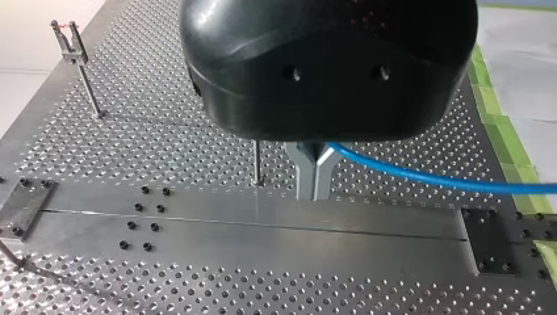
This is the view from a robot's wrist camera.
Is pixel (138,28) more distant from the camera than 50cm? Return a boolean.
true

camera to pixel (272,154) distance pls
63.2cm

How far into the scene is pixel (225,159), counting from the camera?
62.0cm

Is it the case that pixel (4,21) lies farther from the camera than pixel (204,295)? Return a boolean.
true

